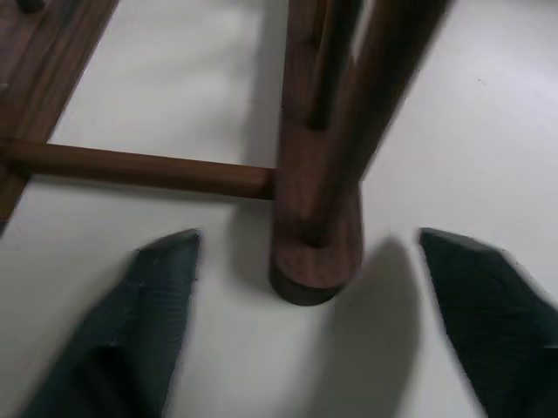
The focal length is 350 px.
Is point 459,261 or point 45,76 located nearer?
point 459,261

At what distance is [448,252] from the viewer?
87 mm

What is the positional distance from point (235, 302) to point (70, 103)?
0.101 metres

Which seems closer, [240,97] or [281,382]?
[281,382]

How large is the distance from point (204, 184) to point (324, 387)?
68 millimetres

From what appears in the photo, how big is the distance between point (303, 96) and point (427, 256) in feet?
0.208

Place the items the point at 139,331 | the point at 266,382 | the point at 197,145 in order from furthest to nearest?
1. the point at 197,145
2. the point at 266,382
3. the point at 139,331

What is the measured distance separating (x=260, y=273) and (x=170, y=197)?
0.127 ft

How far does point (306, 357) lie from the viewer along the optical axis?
9.5 centimetres

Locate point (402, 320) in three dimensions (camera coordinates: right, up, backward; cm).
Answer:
(3.6, -3.2, -10.0)

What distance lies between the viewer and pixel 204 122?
5.10 inches

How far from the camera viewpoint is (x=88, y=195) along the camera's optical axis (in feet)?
0.364

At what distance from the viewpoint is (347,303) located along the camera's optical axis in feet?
0.335

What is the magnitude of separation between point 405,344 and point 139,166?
0.311ft

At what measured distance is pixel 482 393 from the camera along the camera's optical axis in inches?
2.85

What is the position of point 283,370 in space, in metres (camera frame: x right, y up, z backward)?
(0.002, -0.043, -0.093)

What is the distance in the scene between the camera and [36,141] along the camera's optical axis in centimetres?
11.9

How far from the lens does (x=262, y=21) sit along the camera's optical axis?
6.35 inches

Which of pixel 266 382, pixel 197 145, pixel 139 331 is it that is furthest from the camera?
pixel 197 145

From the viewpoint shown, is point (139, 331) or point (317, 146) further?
point (317, 146)

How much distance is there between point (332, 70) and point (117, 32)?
0.113 meters

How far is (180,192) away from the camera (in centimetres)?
11.3

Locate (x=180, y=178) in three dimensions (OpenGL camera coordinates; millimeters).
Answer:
(-31, 10, -107)
